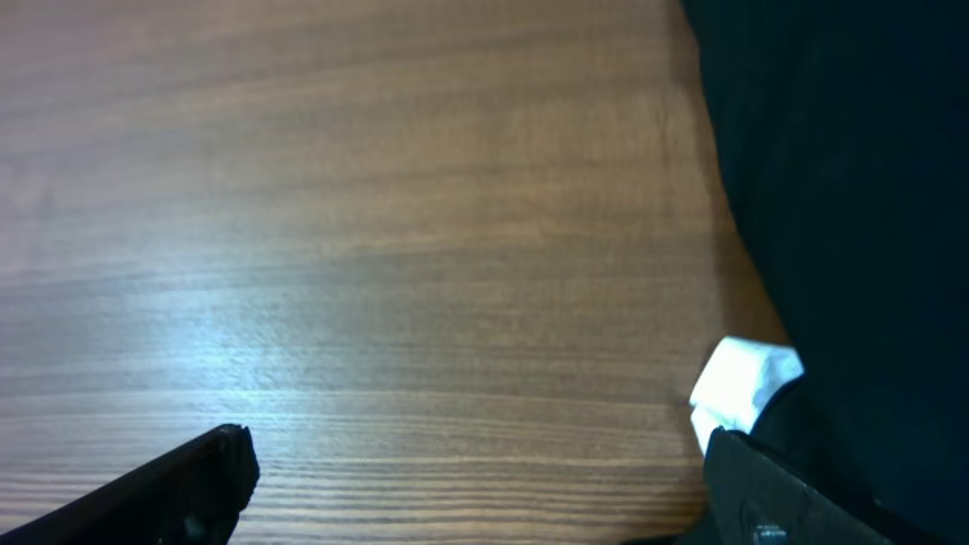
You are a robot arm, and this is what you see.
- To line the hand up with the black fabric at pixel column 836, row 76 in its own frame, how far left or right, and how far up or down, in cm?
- Right 19.1cm, up 5.8cm.
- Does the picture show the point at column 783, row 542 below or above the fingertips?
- Below.
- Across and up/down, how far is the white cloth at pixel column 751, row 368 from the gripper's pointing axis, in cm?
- Right 13.4cm, down 7.3cm.
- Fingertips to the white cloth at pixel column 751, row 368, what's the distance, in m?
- 0.200m.
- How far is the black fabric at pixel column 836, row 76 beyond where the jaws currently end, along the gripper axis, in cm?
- 21.3cm.
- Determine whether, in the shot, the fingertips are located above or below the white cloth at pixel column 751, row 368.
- Below.
